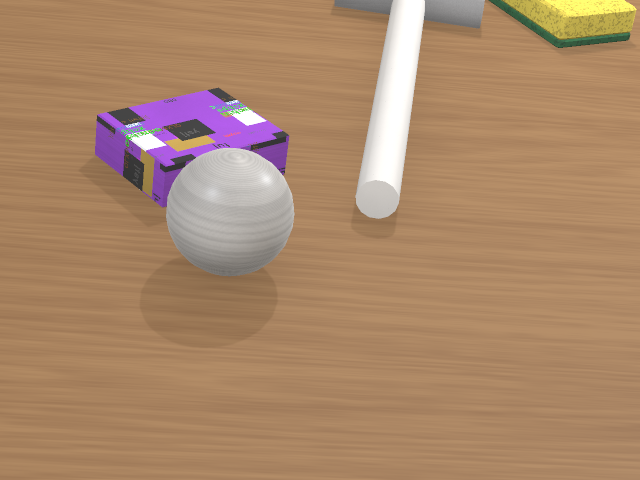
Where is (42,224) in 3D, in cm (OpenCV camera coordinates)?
(-15.0, -0.8, 84.0)

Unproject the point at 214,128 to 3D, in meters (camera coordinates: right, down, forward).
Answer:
(-0.061, -0.065, 0.904)

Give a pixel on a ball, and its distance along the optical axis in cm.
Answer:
(230, 212), 77.6 cm

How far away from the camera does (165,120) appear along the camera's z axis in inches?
35.64

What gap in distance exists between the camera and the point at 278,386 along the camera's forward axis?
0.74m

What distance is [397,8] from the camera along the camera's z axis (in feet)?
3.66

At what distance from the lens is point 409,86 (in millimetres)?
1004

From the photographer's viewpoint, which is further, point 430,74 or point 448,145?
point 430,74

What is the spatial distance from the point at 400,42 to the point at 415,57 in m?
0.02

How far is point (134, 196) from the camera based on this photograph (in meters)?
0.88

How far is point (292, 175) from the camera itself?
92.4cm

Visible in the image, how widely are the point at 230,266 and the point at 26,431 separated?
0.501 ft

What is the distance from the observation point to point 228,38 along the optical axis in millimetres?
1090

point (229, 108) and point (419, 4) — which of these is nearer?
point (229, 108)

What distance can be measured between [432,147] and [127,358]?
31.0cm

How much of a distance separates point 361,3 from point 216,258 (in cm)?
41.9

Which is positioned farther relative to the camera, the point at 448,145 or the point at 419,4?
the point at 419,4

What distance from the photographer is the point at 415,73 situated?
1.04m
